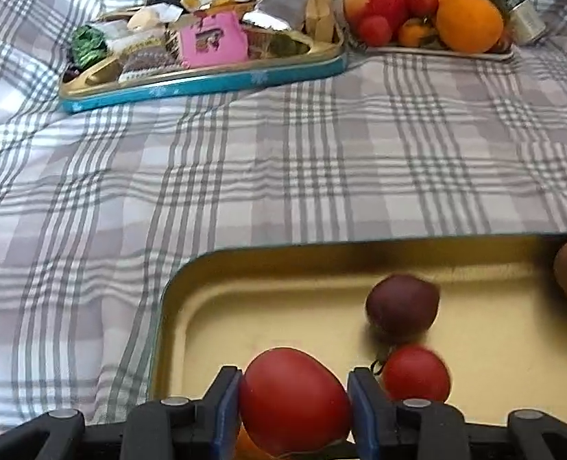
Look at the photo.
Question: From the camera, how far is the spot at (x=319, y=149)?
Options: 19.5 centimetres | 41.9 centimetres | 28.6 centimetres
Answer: 41.9 centimetres

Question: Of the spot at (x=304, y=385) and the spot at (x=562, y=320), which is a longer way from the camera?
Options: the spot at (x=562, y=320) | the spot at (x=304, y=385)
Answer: the spot at (x=562, y=320)

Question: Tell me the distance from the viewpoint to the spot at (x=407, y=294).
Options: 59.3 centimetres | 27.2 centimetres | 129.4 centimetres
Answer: 27.2 centimetres

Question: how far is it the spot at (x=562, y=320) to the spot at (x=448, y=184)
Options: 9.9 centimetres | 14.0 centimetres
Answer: 14.0 centimetres

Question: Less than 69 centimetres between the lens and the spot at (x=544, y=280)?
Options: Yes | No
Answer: Yes

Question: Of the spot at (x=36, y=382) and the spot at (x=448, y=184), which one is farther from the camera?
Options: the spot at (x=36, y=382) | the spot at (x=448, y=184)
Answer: the spot at (x=448, y=184)

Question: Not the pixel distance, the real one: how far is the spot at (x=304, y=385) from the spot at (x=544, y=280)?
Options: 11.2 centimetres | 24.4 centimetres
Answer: 24.4 centimetres

